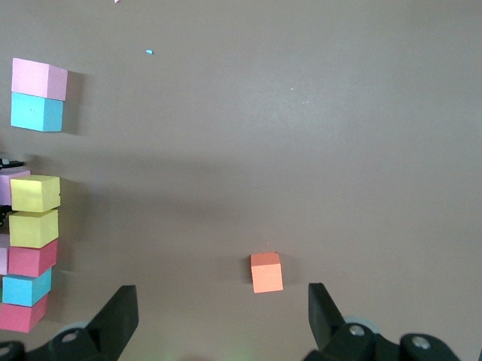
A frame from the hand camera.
remaining stroke from fingertips to the lone orange block at [267, 273] (cm)	40.6
lateral correction for the lone orange block at [267, 273]	right
